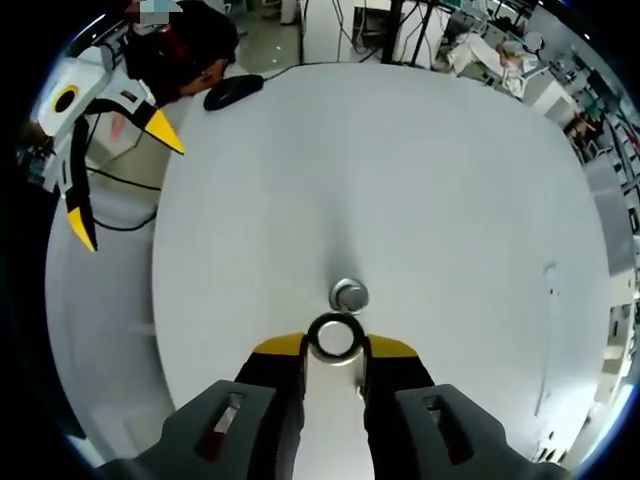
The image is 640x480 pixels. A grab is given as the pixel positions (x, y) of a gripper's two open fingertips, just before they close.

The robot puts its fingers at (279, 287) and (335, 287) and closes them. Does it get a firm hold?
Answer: No

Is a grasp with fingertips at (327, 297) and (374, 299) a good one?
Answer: Yes

